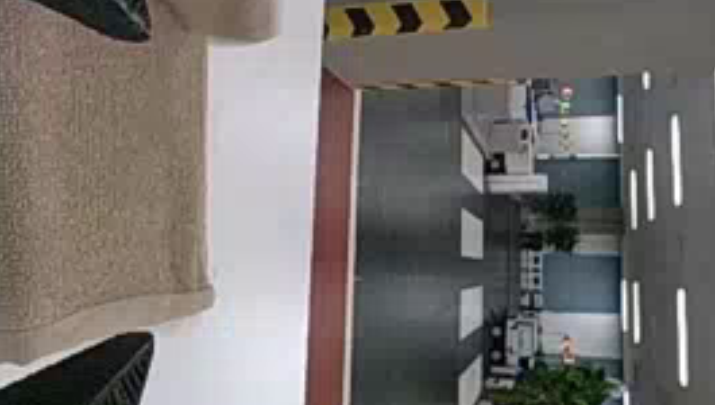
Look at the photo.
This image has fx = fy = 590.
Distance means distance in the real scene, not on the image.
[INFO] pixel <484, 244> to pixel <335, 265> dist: 5.75 m
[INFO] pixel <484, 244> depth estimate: 8.44 m
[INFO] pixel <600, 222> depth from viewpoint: 10.33 m
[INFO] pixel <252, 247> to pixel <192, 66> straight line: 0.16 m
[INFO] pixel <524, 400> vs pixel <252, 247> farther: pixel <524, 400>
